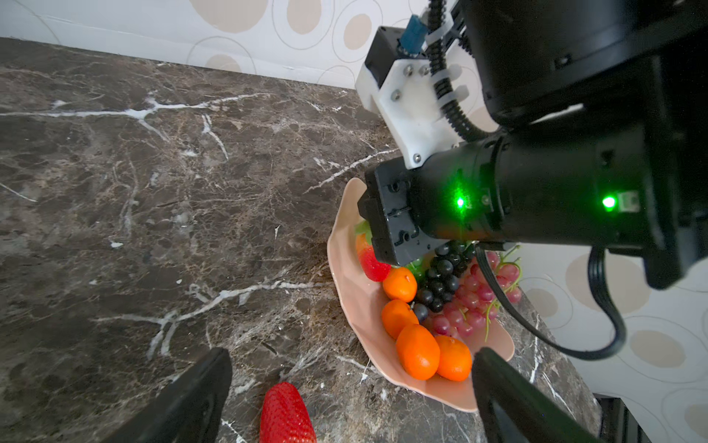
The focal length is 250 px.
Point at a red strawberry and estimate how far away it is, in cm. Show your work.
Pixel: (286, 425)
Edge pixels: (262, 412), (307, 412)
Size in pixels = 307 − 262 = 45 px
Actual size ≈ 3.5 cm
Distance from the camera = focal length × actual size / size in pixels = 250 × 3.5 / 45 = 19.4 cm
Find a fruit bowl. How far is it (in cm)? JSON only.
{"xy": [362, 297], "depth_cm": 27.8}
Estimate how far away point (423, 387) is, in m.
0.22
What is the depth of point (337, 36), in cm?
44.4
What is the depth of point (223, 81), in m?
0.36
